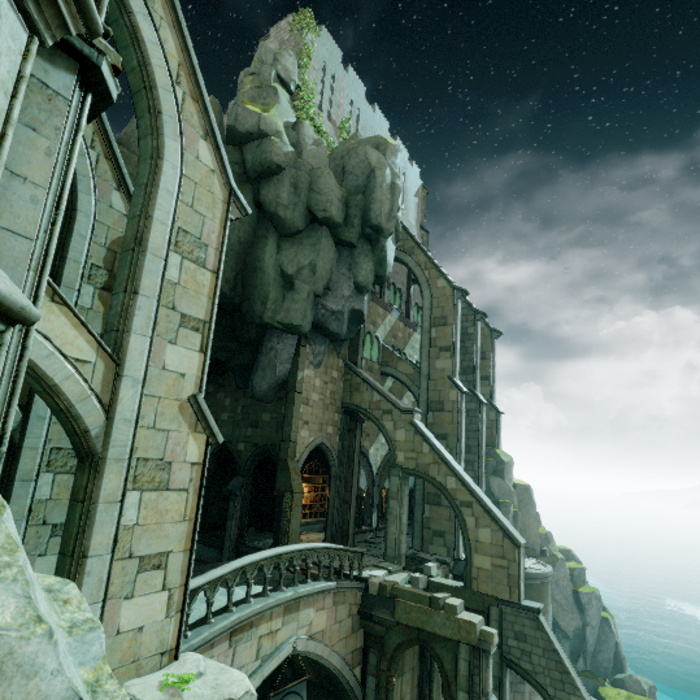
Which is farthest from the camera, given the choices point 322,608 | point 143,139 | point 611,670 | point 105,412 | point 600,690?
point 611,670

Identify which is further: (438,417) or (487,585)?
(438,417)

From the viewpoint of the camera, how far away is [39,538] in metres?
10.2

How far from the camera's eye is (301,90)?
82.4ft

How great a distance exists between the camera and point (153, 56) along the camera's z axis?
9.57 meters

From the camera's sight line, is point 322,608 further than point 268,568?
Yes

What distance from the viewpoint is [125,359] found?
8.29m

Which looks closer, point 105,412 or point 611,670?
point 105,412

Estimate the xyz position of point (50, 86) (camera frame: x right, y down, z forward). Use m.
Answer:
(-2.72, -2.37, 3.78)

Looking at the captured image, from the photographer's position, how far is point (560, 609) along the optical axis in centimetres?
2828

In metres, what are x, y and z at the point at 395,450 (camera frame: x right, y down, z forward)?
(2.29, 5.16, 21.12)

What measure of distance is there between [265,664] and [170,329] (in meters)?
9.81

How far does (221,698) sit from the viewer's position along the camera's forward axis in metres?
7.45

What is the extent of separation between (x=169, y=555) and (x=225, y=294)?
1400 centimetres

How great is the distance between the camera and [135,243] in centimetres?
892

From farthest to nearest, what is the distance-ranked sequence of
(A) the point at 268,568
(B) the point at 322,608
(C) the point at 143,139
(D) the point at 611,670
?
(D) the point at 611,670 > (B) the point at 322,608 > (A) the point at 268,568 > (C) the point at 143,139

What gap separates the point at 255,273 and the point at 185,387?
11970 mm

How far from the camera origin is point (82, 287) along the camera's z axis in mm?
11740

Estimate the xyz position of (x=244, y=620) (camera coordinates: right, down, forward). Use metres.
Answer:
(-2.89, 7.43, 10.86)

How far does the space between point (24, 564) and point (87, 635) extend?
0.74 m

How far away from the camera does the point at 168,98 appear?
979 cm

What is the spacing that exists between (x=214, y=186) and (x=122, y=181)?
14.6 feet

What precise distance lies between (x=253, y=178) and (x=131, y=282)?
549 inches
